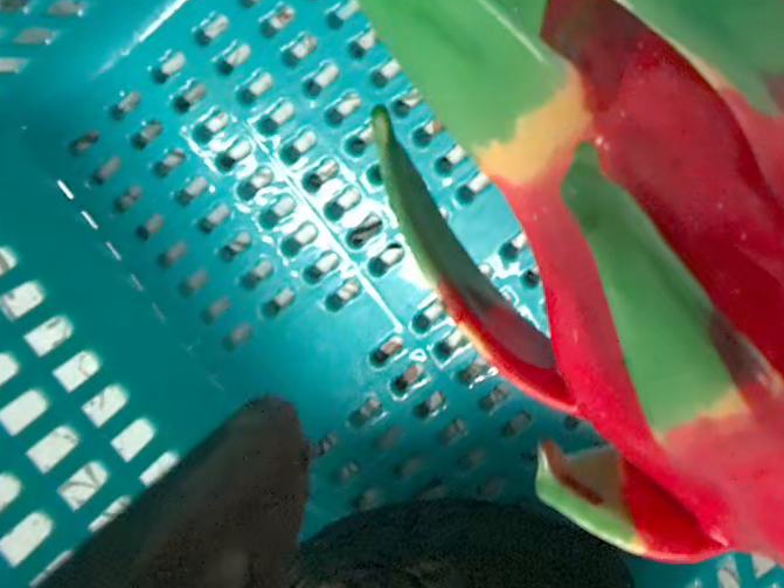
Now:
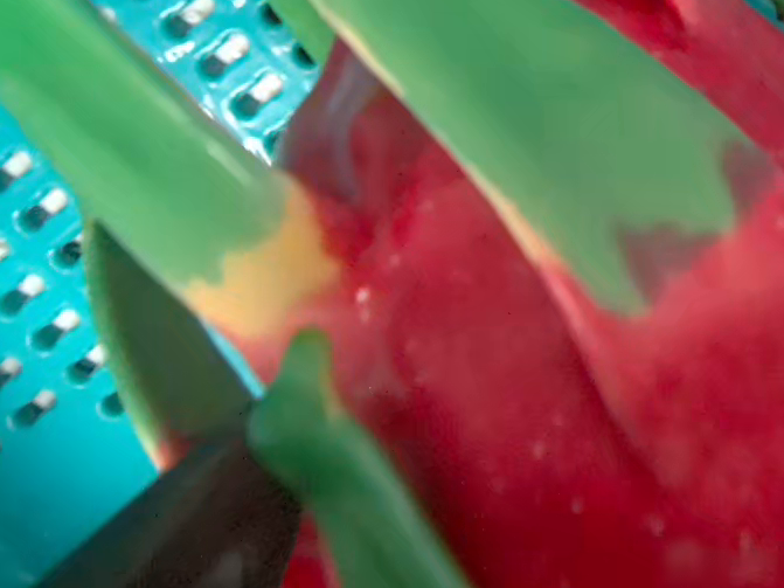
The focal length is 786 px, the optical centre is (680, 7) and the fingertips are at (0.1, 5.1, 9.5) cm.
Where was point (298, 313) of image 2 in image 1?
[562, 152]
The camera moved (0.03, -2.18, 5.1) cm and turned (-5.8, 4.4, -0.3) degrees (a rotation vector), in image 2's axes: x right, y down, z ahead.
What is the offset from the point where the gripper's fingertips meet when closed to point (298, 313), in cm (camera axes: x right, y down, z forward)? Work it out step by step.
In image 1: (562, 152)
Lens distortion: small
Corrected for the turn = (562, 152) rotated by (5.8, -4.4, 0.3) degrees = (501, 72)
Parallax in y = 72 − 313 = -241 px
Pixels from centre = 72 − 7 = 65 px
Depth = (focal length × move down − pixels from centre × move ahead) / parallax = (786 × (-2.18) − 65 × 5.1) / (-241) = (-1713.48 − 331.5) / (-241) = -2044.98 / (-241) = 8.5 cm
Right of the camera ≈ -4.1 cm
Down from the camera ≈ 3.1 cm
Offset = (right, down, depth) − fingertips = (-4.1, 3.1, 8.5) − (0.1, 5.1, 9.5) = (-4.2, -2.0, -1.0) cm
Would the fingertips close on that exact spot? no
